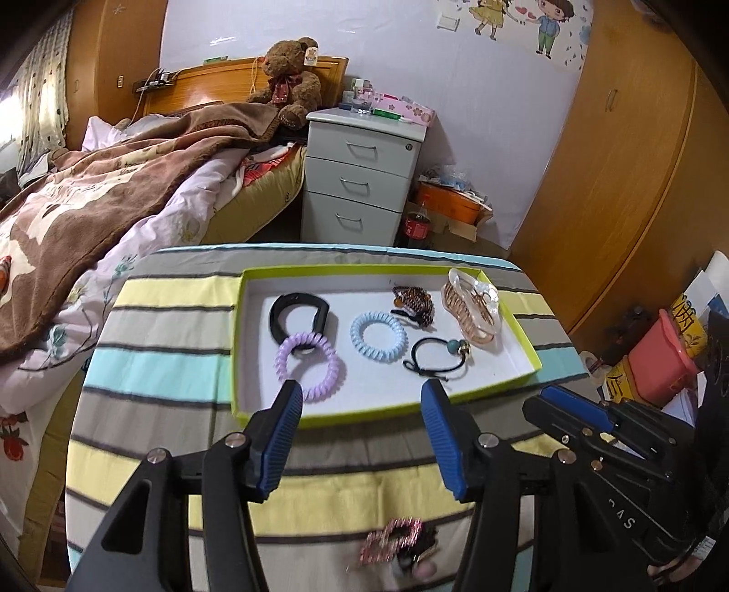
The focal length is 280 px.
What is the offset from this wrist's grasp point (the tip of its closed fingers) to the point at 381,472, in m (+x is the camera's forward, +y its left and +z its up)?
(0.051, -0.015, -0.082)

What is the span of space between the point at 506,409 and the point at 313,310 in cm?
21.5

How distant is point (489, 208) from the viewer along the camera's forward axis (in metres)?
1.067

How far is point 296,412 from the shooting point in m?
0.105

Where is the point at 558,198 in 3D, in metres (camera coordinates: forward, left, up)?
(0.869, -0.814, 0.472)

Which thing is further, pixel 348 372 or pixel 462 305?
pixel 462 305

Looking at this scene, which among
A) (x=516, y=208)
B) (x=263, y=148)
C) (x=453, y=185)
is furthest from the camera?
(x=516, y=208)

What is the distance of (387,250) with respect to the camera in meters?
0.372

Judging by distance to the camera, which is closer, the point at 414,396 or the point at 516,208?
the point at 414,396

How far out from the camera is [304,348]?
23.3 cm

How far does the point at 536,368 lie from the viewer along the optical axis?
0.240 m

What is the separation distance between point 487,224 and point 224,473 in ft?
5.078

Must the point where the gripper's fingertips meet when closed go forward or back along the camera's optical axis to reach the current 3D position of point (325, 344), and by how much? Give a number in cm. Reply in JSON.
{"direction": "forward", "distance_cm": 9.4}

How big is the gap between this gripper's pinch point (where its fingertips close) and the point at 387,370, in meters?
0.115

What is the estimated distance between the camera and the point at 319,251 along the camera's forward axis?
34.3cm

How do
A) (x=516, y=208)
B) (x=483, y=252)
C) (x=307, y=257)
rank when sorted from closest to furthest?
(x=307, y=257) → (x=516, y=208) → (x=483, y=252)

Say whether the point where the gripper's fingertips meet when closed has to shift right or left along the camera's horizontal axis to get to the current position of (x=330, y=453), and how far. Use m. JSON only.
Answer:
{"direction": "left", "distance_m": 0.022}

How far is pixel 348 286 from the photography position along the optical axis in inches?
11.72

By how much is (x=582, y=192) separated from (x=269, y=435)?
1.101 m

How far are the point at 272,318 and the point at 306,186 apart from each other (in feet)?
2.870

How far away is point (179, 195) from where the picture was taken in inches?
18.83

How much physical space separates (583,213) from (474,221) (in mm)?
526

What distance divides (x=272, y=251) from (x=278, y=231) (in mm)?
911

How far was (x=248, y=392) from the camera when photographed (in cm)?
20.2

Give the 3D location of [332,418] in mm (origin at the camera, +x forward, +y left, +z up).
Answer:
(181, 19, -71)

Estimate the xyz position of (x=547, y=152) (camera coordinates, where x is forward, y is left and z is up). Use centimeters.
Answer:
(96.8, -91.3, 78.6)

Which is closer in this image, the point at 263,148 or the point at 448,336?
the point at 448,336
